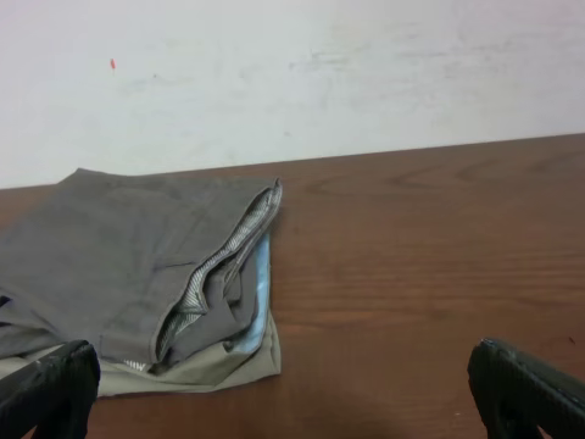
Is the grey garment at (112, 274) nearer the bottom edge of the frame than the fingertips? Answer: No.
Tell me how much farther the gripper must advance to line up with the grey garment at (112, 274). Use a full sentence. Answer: The axial distance from the jaws to the grey garment at (112, 274) is 18.0 cm.
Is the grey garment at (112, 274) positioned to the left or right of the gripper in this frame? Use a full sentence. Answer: To grasp the grey garment at (112, 274), the jaws have to slide left.
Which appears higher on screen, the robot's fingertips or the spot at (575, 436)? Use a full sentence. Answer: In the image, the robot's fingertips appear higher than the spot at (575, 436).
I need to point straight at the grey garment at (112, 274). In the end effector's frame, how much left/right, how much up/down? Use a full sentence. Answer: In the gripper frame, pointing the fingers straight at the grey garment at (112, 274) calls for a shift of 13.1 cm left and 9.7 cm down.
